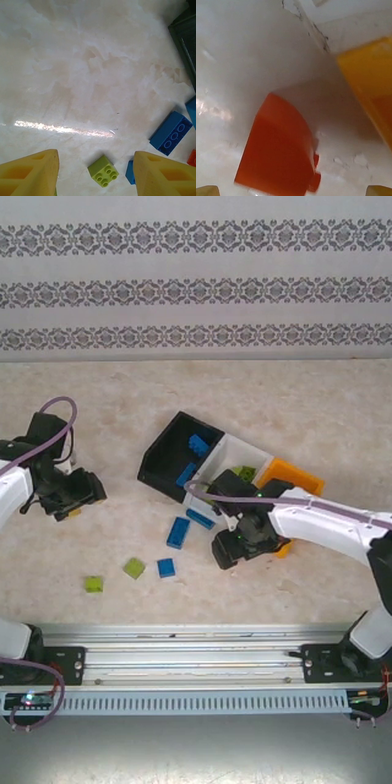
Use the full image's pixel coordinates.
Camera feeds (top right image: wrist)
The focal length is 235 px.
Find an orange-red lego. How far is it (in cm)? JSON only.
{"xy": [277, 151], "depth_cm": 8.7}
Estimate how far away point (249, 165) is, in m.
0.088
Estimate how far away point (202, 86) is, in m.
0.114
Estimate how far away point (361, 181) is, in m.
0.126
